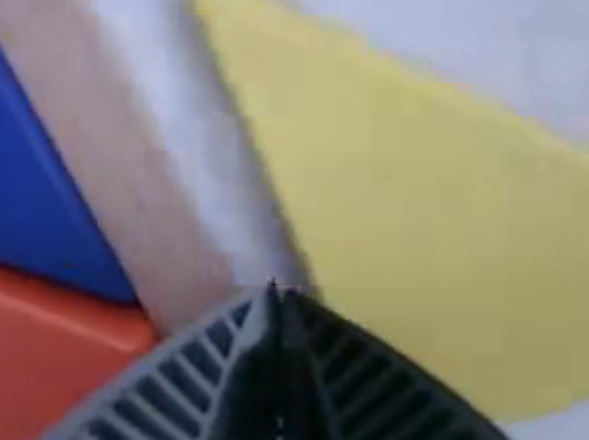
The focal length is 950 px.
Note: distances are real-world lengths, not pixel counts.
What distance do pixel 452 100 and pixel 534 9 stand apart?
15mm

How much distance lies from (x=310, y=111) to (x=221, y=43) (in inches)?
0.55

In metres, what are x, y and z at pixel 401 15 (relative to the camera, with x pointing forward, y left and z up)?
(0.115, -0.013, 0.025)

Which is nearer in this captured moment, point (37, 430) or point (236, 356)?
point (236, 356)

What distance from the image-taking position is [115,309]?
131 mm

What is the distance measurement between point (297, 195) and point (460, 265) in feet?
0.08

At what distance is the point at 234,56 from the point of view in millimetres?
116

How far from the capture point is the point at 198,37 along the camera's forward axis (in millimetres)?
118

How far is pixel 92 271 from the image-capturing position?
12.9 cm

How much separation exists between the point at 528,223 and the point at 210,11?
0.05 m

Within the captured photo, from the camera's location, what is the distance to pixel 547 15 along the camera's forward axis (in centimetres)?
11.4

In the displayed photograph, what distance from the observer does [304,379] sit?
0.365 ft

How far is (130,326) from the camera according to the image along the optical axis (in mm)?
131

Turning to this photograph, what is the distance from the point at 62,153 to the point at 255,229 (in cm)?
2.7

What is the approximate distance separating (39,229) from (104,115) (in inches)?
0.71

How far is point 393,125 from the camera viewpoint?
0.394 feet

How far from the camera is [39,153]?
0.400 ft

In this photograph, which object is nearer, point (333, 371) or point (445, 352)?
point (333, 371)

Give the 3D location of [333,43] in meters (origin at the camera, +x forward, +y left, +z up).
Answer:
(0.116, -0.005, 0.022)

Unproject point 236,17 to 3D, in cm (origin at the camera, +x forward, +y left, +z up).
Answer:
(11.4, 0.7, 2.4)
